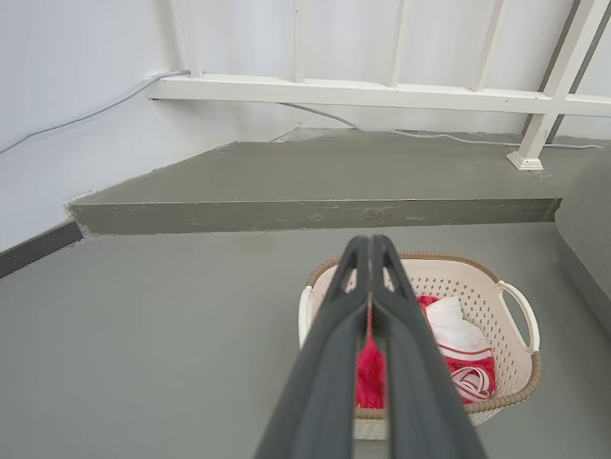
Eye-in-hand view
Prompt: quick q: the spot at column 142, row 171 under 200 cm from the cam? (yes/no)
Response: yes

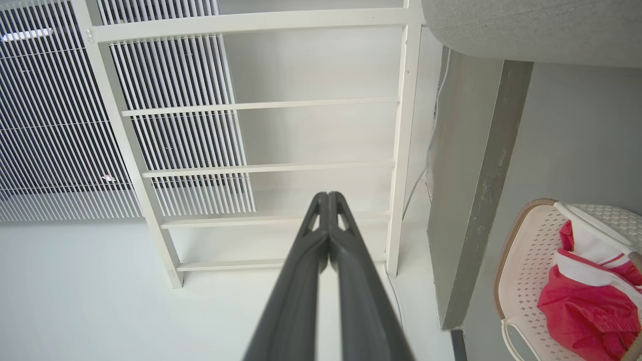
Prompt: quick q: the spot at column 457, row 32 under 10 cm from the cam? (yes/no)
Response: no

